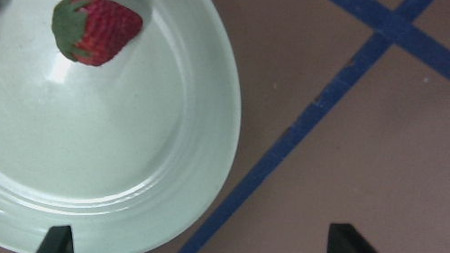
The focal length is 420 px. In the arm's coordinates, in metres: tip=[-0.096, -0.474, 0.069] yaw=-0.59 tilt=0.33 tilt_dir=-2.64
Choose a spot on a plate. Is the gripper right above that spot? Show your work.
Plate: at (20, 140)
Going straight down, the gripper lands at: (210, 161)
Offset right in the picture ~ -0.106 m
Offset up in the picture ~ -0.005 m (measured parallel to the ground, though from here the point appears above the landing spot)
Picture right, in the arm's axes = (cos(yaw), sin(yaw)) = (cos(-0.59), sin(-0.59)) = (0.831, -0.556)
Picture up, in the arm's axes = (-sin(yaw), cos(yaw)) = (0.556, 0.831)
Move = offset right * picture right + offset up * picture up = -0.106 * (0.831, -0.556) + (-0.005) * (0.556, 0.831) = (-0.091, 0.055) m
Target = tip + move = (-0.096, -0.474) + (-0.091, 0.055) = (-0.187, -0.419) m
Length of the move = sqrt((-0.091)**2 + 0.055**2) = 0.106 m
Lined up (within 0.02 m)? 0.106 >= 0.02, so no
